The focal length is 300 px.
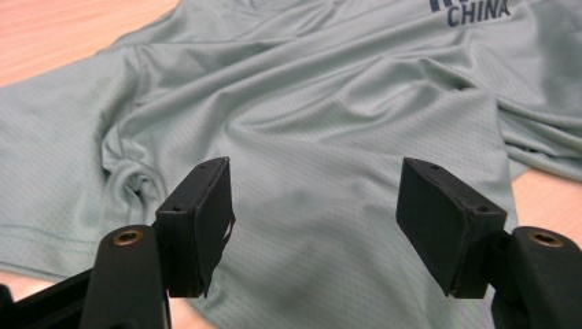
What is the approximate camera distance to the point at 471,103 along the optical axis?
21.5 centimetres

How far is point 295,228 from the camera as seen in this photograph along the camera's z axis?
16.3cm

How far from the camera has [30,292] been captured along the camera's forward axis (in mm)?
140

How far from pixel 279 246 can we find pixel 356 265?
0.04 meters

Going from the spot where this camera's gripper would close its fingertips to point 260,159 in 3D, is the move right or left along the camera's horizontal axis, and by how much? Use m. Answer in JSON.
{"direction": "left", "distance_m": 0.029}

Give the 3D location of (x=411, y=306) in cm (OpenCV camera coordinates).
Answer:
(5.8, 6.9, 14.4)

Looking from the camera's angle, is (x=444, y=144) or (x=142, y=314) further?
(x=444, y=144)

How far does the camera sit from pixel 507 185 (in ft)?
0.59

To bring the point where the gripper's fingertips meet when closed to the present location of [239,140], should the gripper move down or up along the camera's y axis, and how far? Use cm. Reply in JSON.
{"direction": "up", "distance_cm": 2.3}

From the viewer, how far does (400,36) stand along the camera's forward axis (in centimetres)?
25.3

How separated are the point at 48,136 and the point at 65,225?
0.221 ft

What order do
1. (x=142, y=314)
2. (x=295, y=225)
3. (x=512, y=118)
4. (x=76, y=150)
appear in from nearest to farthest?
(x=142, y=314), (x=295, y=225), (x=76, y=150), (x=512, y=118)

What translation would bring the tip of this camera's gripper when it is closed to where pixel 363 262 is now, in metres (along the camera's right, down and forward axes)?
(0.028, 0.043, 0.040)

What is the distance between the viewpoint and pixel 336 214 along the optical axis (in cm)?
16.7

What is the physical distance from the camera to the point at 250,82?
21.8 centimetres

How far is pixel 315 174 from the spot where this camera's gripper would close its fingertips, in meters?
0.07

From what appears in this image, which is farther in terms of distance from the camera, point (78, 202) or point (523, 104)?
point (523, 104)

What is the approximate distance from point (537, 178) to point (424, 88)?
0.09 m

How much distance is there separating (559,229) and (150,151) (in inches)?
9.64

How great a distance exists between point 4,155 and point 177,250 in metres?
0.19

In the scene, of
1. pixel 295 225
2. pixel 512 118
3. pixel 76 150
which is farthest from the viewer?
pixel 512 118

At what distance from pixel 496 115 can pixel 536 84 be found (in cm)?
5.6

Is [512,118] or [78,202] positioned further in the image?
[512,118]

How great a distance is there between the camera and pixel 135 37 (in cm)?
24.1

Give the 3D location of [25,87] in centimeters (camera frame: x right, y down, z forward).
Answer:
(-18.8, -5.5, 21.0)

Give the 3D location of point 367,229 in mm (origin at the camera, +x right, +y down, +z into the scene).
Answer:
(41, 35, 162)

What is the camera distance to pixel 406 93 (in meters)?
0.22
